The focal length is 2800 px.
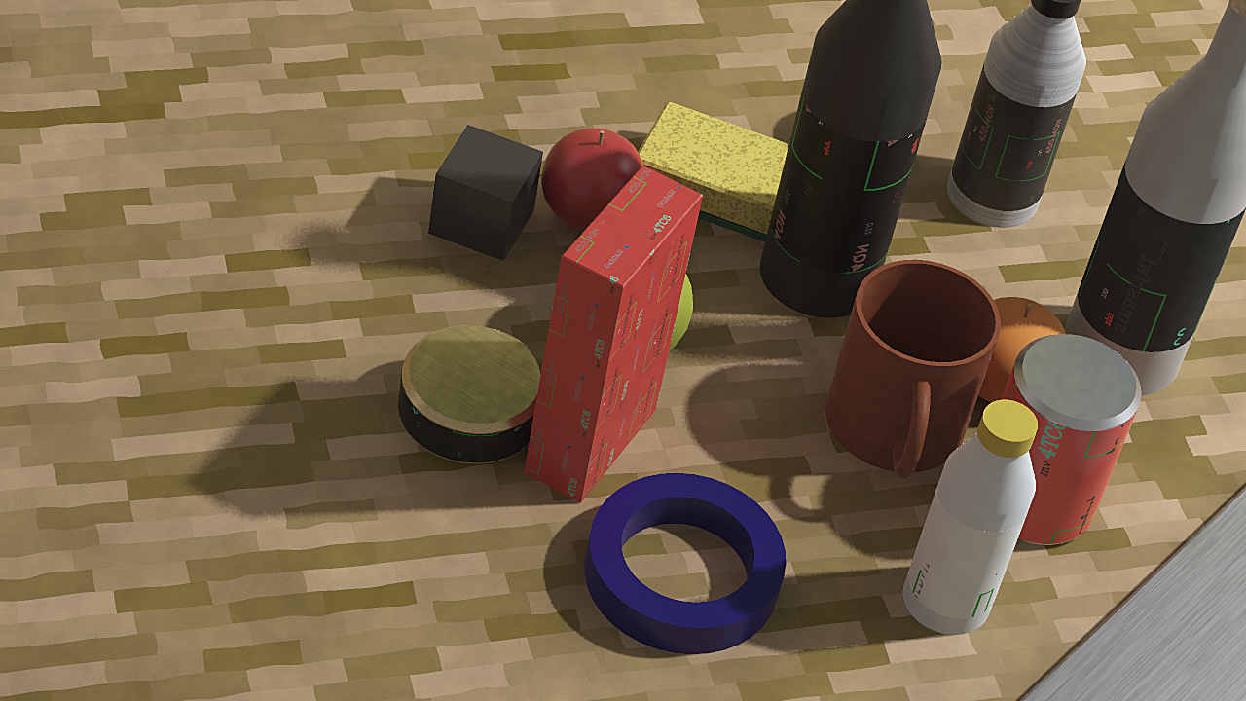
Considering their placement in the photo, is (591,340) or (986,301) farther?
(986,301)

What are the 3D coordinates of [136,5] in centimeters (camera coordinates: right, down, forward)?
(-32.3, -23.0, 186.0)

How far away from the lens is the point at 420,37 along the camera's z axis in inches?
73.92

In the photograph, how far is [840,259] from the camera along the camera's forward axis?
1.711m

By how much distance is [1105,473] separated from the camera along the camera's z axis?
160.7cm

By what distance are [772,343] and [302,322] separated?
0.289 metres

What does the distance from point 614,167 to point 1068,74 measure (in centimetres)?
28.9

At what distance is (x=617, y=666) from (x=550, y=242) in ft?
1.082

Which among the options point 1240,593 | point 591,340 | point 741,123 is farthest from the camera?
point 741,123

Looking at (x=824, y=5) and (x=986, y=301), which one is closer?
(x=986, y=301)

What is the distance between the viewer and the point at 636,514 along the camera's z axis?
1.589 metres

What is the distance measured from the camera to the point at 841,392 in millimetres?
1659

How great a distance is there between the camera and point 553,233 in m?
1.767

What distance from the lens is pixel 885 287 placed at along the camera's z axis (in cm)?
166.4

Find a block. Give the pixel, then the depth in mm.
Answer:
[485,192], 1710 mm

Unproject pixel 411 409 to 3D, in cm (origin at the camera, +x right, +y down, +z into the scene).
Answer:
(-12.2, 3.4, 161.4)

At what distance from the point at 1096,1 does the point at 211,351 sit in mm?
725

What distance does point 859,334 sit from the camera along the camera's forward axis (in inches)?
63.86
